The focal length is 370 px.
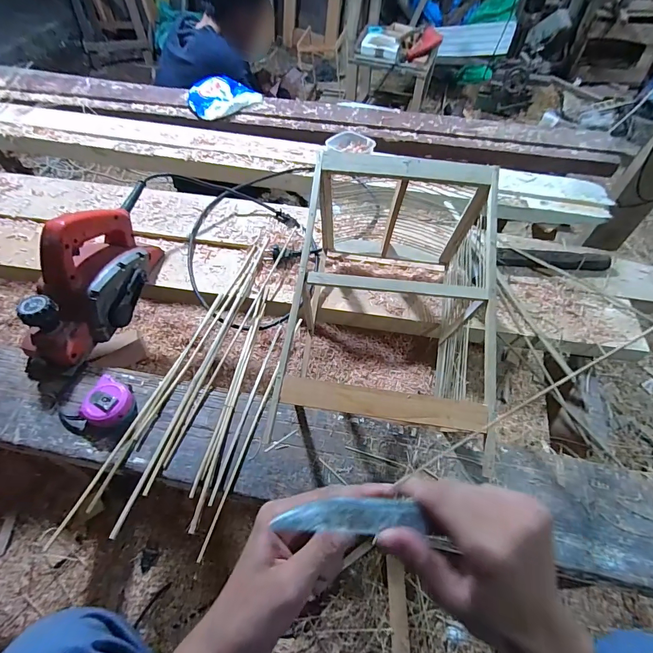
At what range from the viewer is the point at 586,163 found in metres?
0.918

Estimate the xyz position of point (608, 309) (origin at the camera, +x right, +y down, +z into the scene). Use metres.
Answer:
(0.488, -0.029, 0.638)

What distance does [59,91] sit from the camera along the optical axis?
3.443 feet

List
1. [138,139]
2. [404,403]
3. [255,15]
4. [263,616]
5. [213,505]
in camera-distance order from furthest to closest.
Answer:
[255,15] > [138,139] > [213,505] > [404,403] > [263,616]

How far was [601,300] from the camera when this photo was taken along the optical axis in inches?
25.46

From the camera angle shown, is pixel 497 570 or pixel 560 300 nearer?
pixel 497 570

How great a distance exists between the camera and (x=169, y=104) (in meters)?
1.009

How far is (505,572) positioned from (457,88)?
2644mm

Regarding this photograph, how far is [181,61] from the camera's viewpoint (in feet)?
3.947

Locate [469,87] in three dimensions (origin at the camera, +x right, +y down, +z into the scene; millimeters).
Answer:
(847, -1417, 2186)

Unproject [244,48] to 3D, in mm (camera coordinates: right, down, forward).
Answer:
(-279, -940, 1248)

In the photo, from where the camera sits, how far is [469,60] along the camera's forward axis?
229.6cm

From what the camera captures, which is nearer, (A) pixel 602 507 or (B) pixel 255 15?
(A) pixel 602 507

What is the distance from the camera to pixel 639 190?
42.54 inches

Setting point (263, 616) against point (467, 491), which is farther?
point (467, 491)

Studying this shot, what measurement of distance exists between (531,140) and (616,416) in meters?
0.818

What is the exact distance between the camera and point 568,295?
65.0 cm

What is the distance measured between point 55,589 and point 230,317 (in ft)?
2.530

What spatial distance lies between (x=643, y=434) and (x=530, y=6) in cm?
200.0

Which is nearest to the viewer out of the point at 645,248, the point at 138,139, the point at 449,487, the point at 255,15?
the point at 449,487

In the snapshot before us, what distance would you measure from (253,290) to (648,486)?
0.618m

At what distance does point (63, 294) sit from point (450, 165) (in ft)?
1.766

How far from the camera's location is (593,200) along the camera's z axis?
0.805 meters
